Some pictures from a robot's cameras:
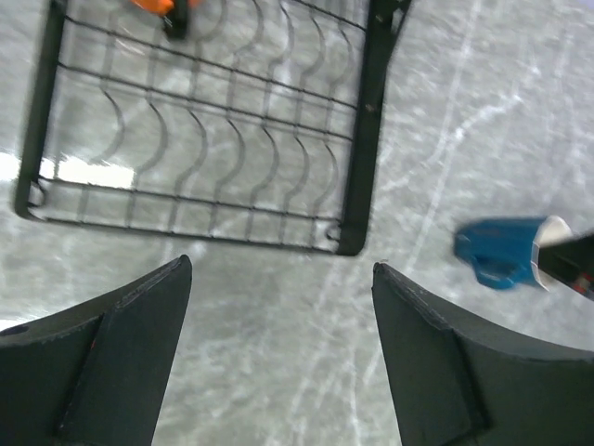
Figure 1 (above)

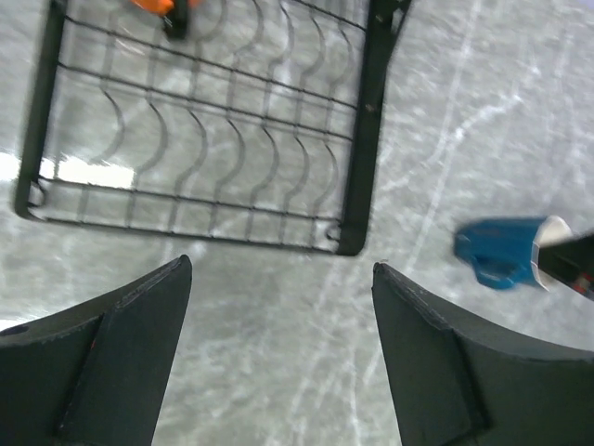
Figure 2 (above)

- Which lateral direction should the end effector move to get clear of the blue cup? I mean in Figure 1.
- left
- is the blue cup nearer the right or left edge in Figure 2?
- right
